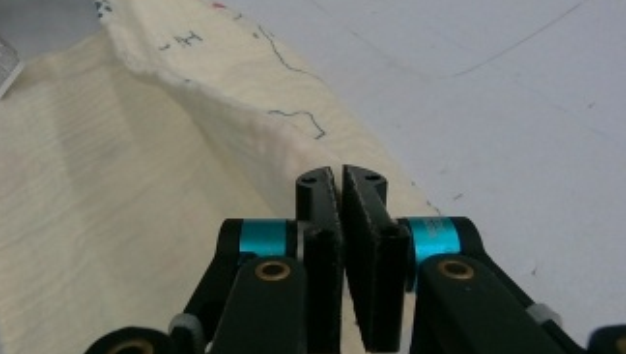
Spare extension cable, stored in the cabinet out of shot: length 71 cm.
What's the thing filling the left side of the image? Cream-coloured cloth
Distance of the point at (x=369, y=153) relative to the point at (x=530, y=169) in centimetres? Measured in 3D, the distance from the point at (x=530, y=169) to the point at (x=369, y=153) is 7.2cm.
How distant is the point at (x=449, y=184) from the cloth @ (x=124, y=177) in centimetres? Measured point to point, the cloth @ (x=124, y=177) and the point at (x=449, y=184) are 16.2cm apart.
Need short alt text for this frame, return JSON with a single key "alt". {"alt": "Black gripper with teal bands above a cream cloth with dark markings on a pale surface"}
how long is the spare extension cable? The spare extension cable is 71 cm long.
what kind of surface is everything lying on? Plain pale grey-white surface
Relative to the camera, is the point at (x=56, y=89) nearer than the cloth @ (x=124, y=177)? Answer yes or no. no
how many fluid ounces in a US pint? There are 16 US fluid ounces in a US pint.
